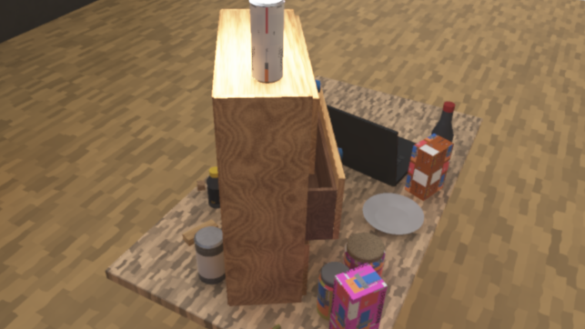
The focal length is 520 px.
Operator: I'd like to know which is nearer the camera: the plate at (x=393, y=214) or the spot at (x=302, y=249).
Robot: spot at (x=302, y=249)
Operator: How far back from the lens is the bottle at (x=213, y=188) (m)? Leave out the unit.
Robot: 1.31
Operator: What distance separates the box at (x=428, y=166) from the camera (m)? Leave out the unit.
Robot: 1.33
